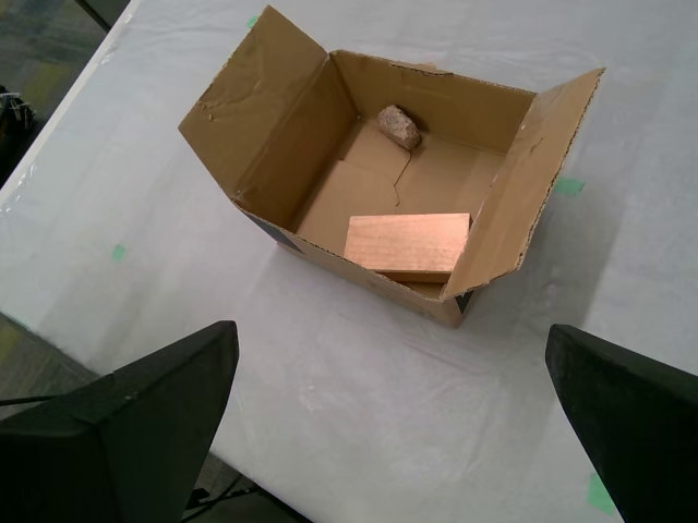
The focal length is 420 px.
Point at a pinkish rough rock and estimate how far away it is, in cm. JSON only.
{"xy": [396, 124], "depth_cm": 48.1}
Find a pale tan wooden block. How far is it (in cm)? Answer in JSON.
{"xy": [408, 247], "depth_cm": 41.5}
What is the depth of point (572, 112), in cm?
28.9
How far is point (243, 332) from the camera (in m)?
0.488
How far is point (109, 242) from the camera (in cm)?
61.5
